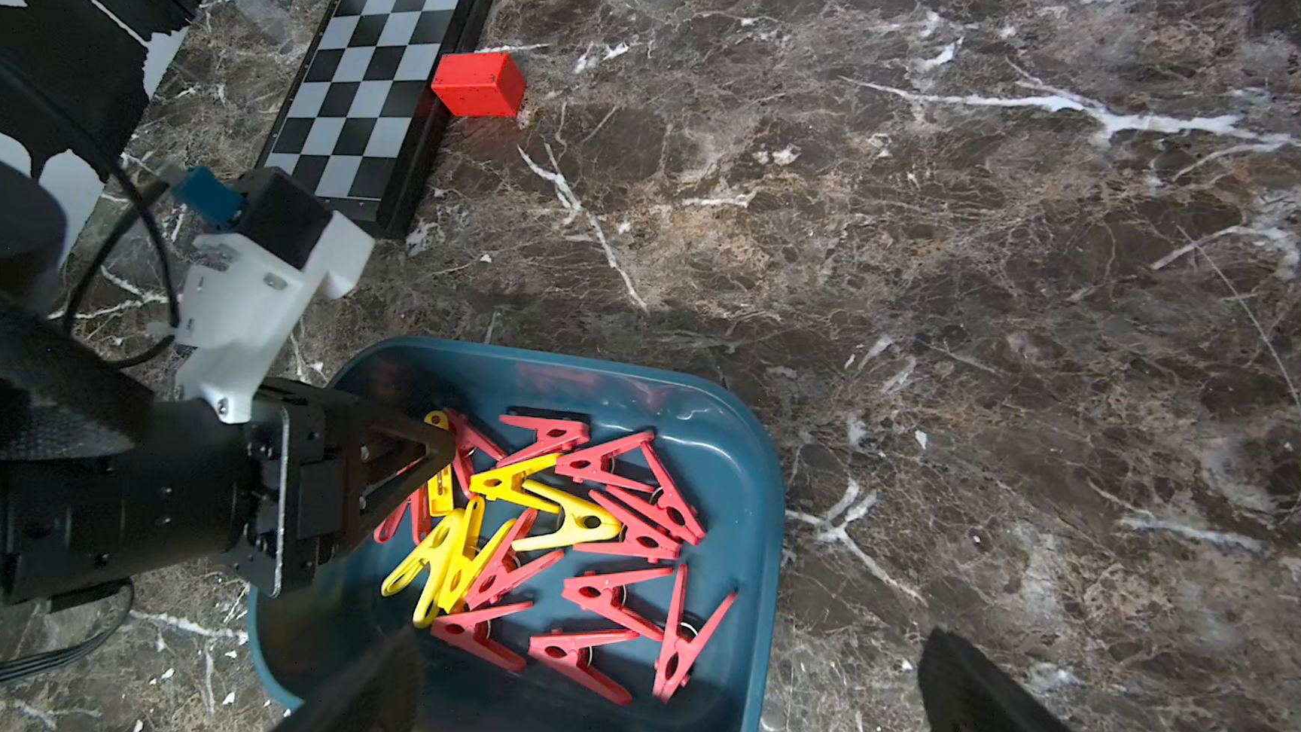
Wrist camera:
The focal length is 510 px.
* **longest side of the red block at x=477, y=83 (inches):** 3
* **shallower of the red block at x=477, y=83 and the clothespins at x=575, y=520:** clothespins
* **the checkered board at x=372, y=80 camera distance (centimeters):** 39
